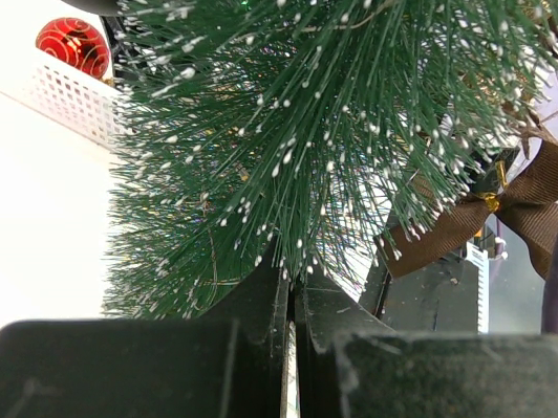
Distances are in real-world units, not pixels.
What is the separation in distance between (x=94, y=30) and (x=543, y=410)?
0.559 m

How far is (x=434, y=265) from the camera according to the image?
1.716 feet

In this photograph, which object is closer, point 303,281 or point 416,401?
point 416,401

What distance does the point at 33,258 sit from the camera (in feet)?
1.138

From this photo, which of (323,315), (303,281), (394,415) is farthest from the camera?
(303,281)

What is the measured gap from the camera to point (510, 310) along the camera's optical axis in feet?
1.711

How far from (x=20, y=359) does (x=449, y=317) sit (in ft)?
1.627

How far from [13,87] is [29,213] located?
18.2 centimetres

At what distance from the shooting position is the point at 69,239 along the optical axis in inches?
14.55

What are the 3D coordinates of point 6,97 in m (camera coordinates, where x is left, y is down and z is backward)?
(0.304, -0.124, -0.457)

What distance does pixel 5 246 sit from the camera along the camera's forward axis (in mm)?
345

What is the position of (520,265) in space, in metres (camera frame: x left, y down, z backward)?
(-0.362, 0.085, -0.602)

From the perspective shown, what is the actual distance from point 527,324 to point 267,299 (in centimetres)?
55.0

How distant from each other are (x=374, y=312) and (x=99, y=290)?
274 millimetres

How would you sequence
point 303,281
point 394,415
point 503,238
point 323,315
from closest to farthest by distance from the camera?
point 394,415, point 323,315, point 303,281, point 503,238

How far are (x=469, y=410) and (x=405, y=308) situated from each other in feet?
1.496

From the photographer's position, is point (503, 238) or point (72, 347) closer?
point (72, 347)

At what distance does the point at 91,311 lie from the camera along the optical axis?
334 millimetres

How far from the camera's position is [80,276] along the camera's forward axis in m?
0.351

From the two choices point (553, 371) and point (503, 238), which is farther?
point (503, 238)

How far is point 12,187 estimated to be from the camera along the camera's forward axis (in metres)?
0.384

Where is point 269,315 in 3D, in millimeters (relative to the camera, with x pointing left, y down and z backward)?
(2, 21, -80)

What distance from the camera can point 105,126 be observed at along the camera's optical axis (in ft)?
1.487
